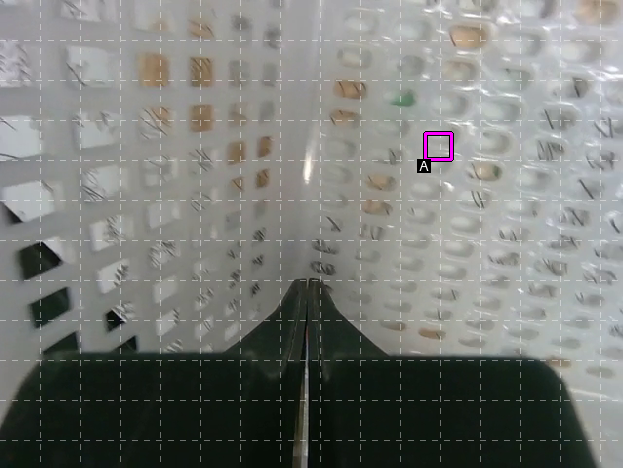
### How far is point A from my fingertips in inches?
2.8 inches

